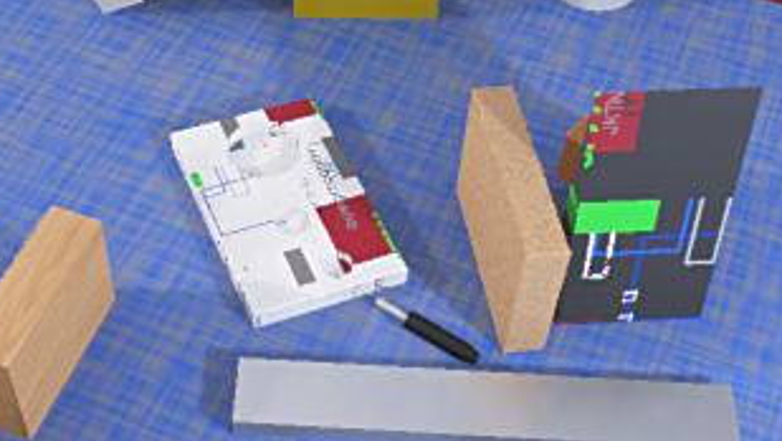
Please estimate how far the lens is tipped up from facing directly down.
41°

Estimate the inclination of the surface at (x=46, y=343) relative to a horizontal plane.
90°

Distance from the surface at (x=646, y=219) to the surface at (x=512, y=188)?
6.2 cm

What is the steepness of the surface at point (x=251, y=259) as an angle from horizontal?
0°

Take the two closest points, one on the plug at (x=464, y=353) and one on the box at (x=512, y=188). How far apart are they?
1.2 cm

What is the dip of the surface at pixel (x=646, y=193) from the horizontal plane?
78°

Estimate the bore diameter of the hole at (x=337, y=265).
1.6 cm

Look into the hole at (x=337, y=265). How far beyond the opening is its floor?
0.5 cm

